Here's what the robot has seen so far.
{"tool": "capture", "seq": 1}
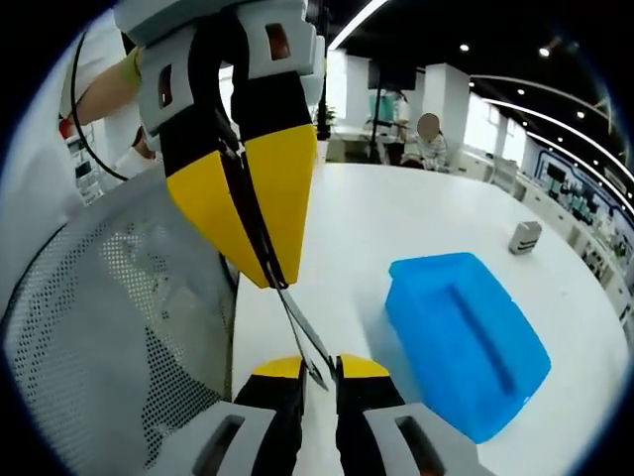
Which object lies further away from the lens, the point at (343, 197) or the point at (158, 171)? point at (343, 197)
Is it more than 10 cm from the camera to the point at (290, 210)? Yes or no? no
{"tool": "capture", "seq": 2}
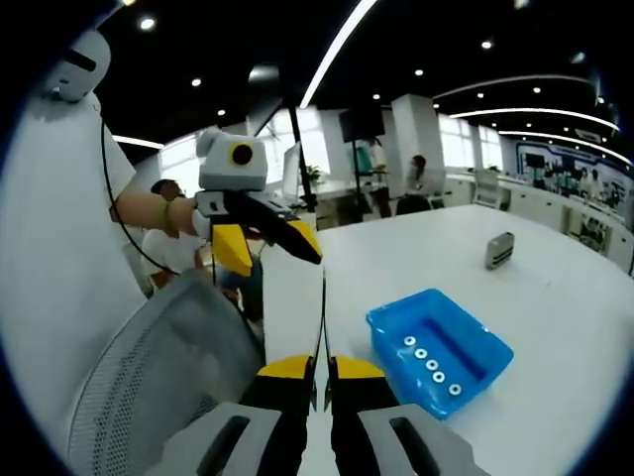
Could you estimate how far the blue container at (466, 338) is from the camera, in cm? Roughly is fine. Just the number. 21
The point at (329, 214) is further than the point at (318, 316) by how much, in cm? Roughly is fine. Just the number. 281
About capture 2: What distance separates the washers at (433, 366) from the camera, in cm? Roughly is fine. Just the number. 21
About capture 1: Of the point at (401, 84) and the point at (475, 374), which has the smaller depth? point at (475, 374)
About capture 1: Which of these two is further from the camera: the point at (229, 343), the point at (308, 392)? point at (229, 343)
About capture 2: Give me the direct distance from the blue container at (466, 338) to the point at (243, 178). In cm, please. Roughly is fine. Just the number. 33
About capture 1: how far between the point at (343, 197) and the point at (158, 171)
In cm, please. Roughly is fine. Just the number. 34
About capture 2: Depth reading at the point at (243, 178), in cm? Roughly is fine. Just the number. 20
